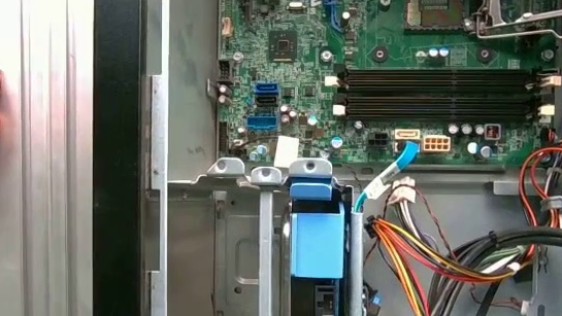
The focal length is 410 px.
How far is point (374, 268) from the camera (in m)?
0.317
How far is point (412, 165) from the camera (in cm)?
30.6
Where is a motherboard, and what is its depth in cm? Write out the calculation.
Location: (353, 56)
Opposite edges: (220, 59), (555, 62)
Apparent size = √((555 − 220)² + (62 − 59)²) = 335 px
Real size ≈ 24.1 cm
Depth = focal length × real size ÷ apparent size = 410 × 24.1 ÷ 335 = 29.5 cm
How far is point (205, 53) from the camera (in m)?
0.282
